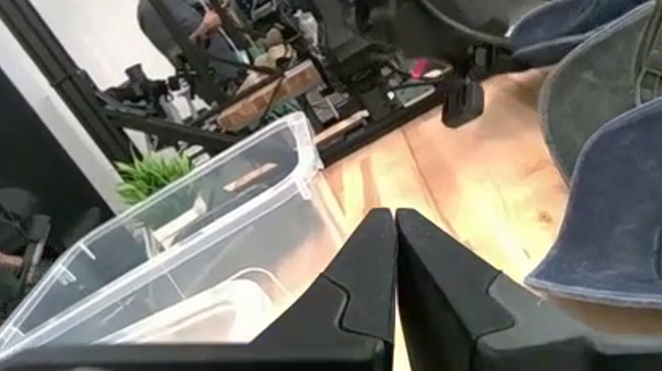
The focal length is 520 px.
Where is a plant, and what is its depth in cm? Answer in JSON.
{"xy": [159, 168], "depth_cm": 69.8}
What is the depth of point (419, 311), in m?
0.08
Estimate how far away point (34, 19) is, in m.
0.71
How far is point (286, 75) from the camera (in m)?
1.82
